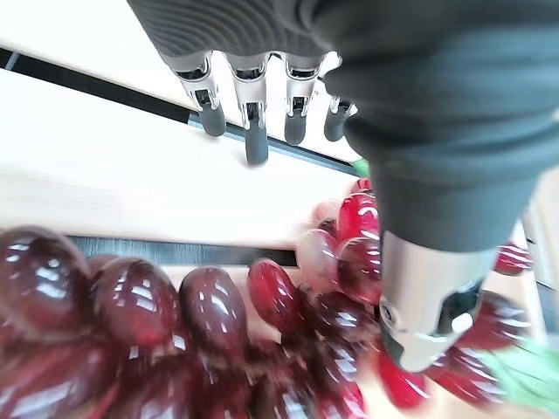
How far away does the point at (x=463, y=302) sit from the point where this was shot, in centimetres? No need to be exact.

8

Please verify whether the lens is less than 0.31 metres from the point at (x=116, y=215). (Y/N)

Y.

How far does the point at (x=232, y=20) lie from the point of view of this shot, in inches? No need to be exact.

3

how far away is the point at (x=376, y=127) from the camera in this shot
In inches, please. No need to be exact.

2

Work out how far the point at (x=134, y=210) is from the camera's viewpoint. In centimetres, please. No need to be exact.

14

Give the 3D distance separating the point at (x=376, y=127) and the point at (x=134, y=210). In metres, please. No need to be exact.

0.13

